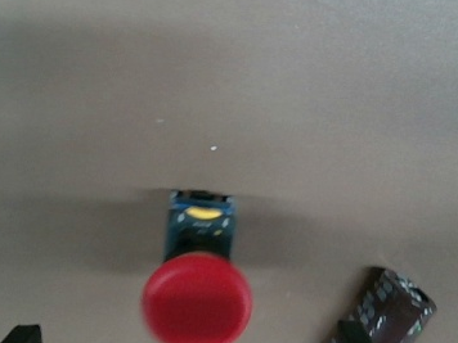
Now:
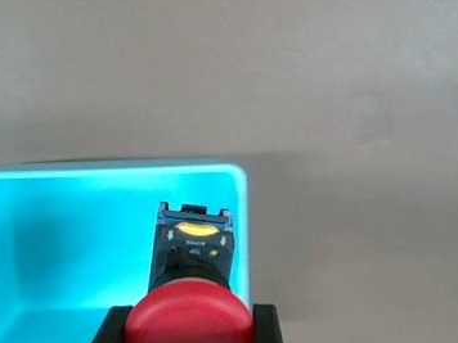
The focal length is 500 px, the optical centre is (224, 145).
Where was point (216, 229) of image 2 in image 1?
moved
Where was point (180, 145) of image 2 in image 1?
out of view
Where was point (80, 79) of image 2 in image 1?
out of view
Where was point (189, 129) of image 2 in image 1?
out of view
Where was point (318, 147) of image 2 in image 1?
out of view
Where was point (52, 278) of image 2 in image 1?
out of view
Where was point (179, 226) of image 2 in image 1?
moved
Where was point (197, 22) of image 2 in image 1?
out of view
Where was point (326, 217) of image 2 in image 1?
out of view
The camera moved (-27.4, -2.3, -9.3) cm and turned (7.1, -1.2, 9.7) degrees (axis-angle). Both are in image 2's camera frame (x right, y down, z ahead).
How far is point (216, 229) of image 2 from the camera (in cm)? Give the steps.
In image 1: it moved, so can't triangulate
Estimated depth ≈ 17.9 cm
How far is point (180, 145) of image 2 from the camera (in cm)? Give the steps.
In image 1: out of view, so can't triangulate
Estimated depth ≈ 29.7 cm
